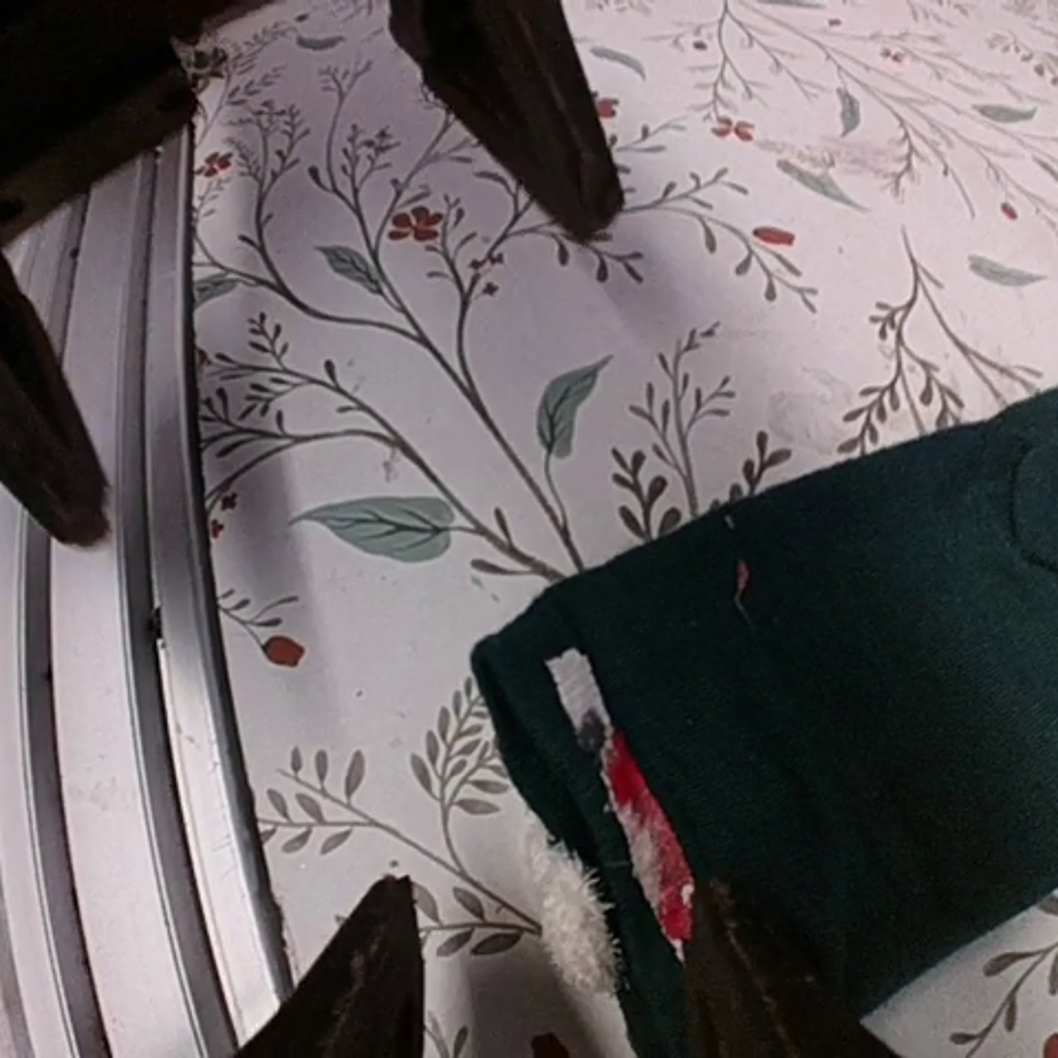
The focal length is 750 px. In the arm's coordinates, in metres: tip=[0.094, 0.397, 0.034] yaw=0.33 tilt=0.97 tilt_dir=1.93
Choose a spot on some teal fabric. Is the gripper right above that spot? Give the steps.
Teal fabric: pixel (966, 662)
Going straight down, the gripper lands at: (558, 908)
Gap right in the image: about 0.070 m
Gap up in the image: about 0.033 m
Image right, in the arm's axes = (cos(yaw), sin(yaw)) = (cos(0.33), sin(0.33)) = (0.946, 0.324)
Image up, in the arm's axes = (-sin(yaw), cos(yaw)) = (-0.324, 0.946)
Move = gap right * image right + gap up * image up = 0.070 * (0.946, 0.324) + 0.033 * (-0.324, 0.946) = (0.056, 0.054) m
Goal = tip + move = (0.094, 0.397) + (0.056, 0.054) = (0.150, 0.451) m
Distance to move = sqrt(0.056^2 + 0.054^2) = 0.078 m
Lined up (within 0.02 m)? 0.078 >= 0.02, so no
